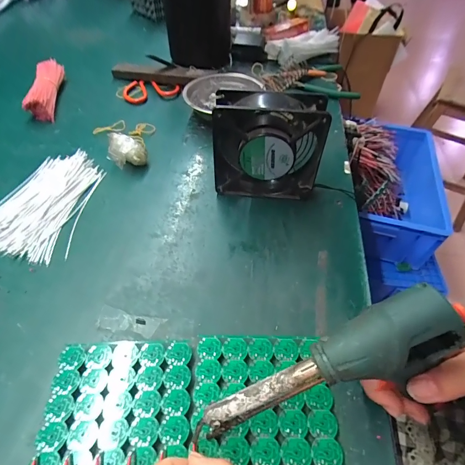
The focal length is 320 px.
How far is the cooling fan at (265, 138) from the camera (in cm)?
37.0
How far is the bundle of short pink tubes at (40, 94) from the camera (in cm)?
54.2
